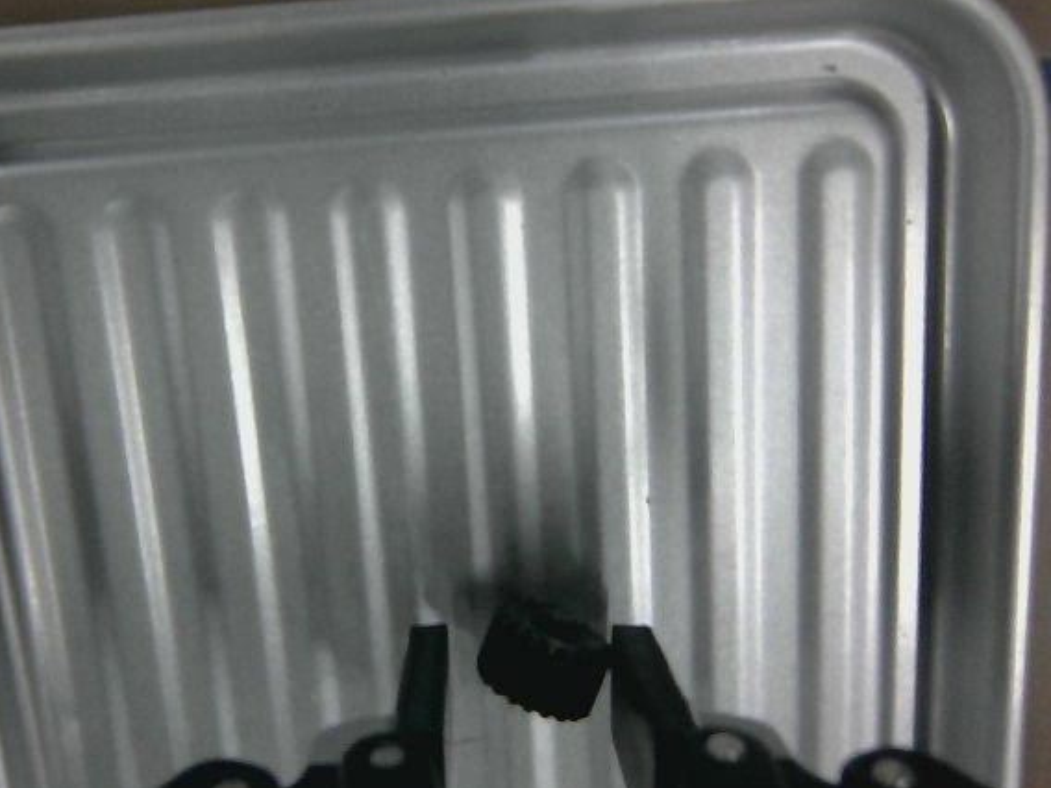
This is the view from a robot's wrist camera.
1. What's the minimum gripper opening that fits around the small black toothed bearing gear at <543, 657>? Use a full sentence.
The breadth of the small black toothed bearing gear at <543, 657> is about 2.2 cm.
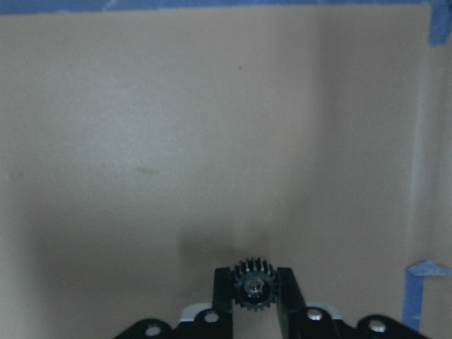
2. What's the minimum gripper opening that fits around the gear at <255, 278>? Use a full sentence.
The breadth of the gear at <255, 278> is about 1.8 cm.
